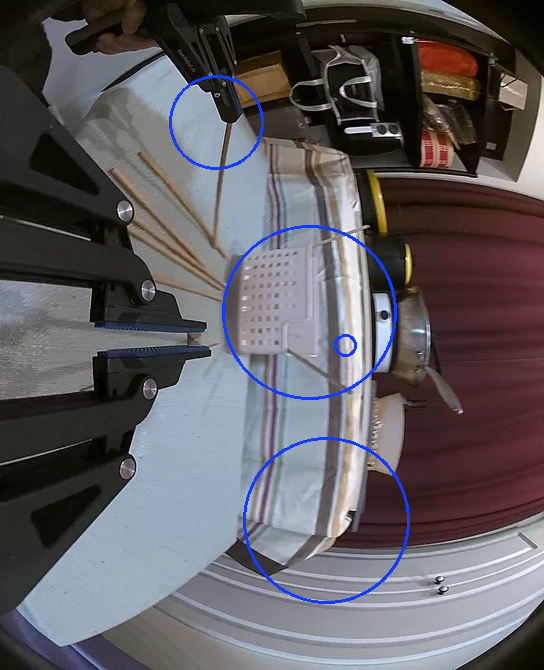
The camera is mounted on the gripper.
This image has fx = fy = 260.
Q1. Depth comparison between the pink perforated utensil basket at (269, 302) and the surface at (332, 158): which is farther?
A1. the surface at (332, 158)

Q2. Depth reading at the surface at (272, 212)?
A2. around 72.6 centimetres

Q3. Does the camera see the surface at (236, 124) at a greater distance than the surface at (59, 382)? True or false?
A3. true

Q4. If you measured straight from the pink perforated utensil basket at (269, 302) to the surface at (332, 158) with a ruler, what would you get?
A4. around 75.5 centimetres

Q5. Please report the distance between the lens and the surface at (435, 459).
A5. around 78.8 centimetres

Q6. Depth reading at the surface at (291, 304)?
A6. around 39.5 centimetres

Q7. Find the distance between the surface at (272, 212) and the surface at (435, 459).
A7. around 112.0 centimetres

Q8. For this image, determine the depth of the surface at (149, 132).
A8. around 22.9 centimetres

